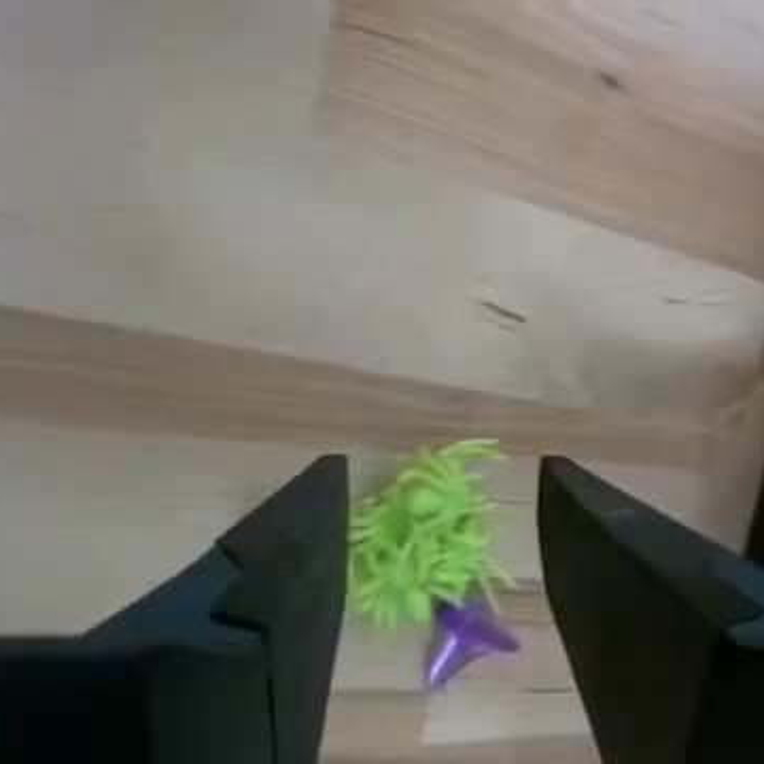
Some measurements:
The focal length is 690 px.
Input: Robot self-check: advance 0.088 m in gripper direction; still short of the yellow-green trinket at column 429, row 527? Yes or no?
Output: no
Input: The purple trinket at column 465, row 635: how far in front of the fingers, along the direction the hand points?
Output: 0.037 m
Input: Tell me how to nudge the arm so it's aiming right at the purple trinket at column 465, row 635.
Output: right: 0.007 m; down: 0.060 m
Input: Relative to the gripper's current aim, how far over and up or down is the yellow-green trinket at column 429, row 527?
Output: left: 0.003 m; down: 0.030 m
